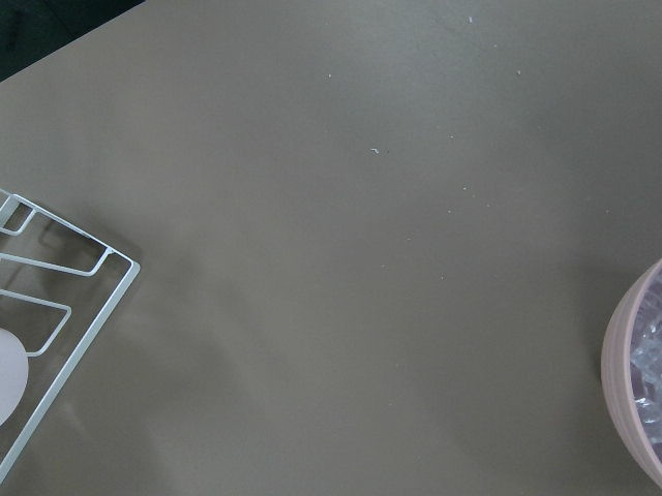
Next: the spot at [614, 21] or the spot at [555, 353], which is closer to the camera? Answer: The spot at [555, 353].
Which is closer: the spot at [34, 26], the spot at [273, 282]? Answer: The spot at [273, 282].
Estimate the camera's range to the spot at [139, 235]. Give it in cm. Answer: Approx. 41.3 cm.
